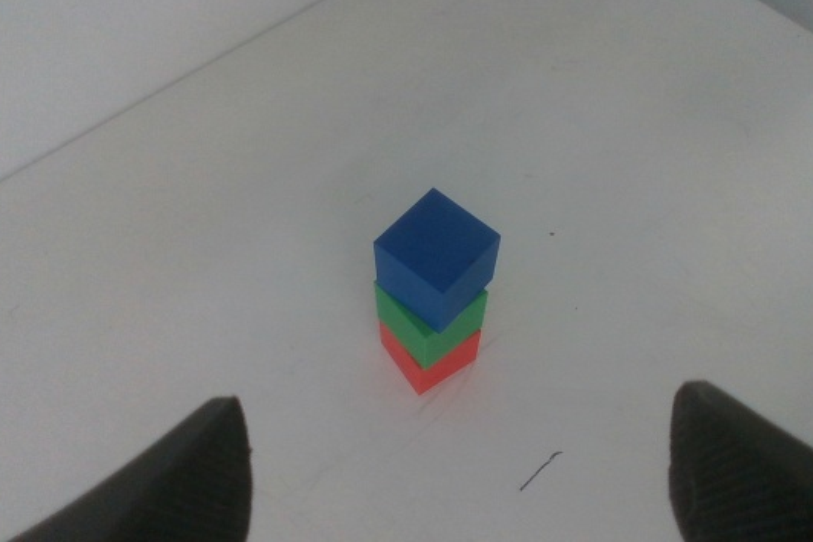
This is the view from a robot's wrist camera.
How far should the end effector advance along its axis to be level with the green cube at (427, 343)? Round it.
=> 27 cm
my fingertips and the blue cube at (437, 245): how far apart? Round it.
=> 26 cm
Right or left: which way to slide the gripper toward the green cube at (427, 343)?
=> Left
